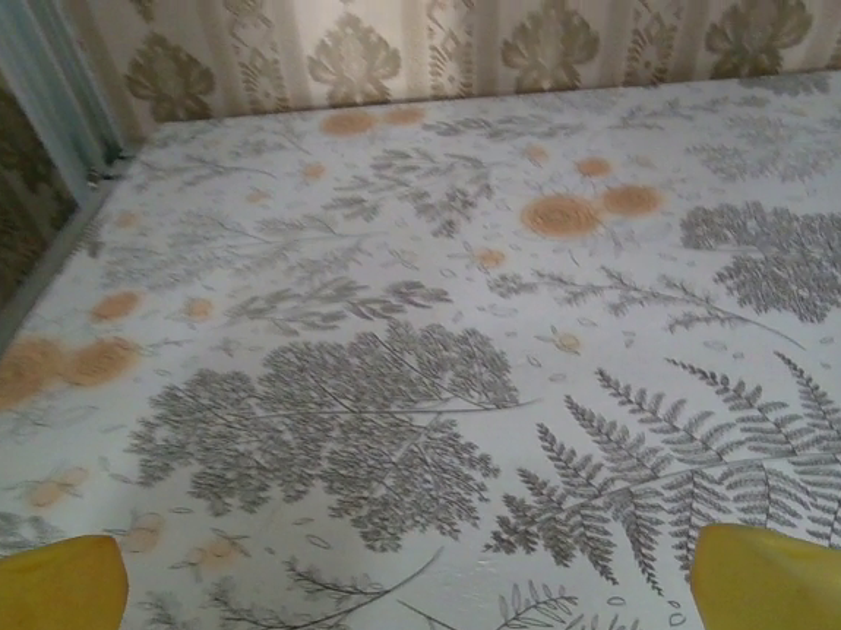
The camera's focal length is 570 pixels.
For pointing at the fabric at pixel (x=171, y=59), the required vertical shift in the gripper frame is up.
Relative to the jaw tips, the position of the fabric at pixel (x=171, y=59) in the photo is higher.
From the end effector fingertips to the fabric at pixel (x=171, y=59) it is 441mm.
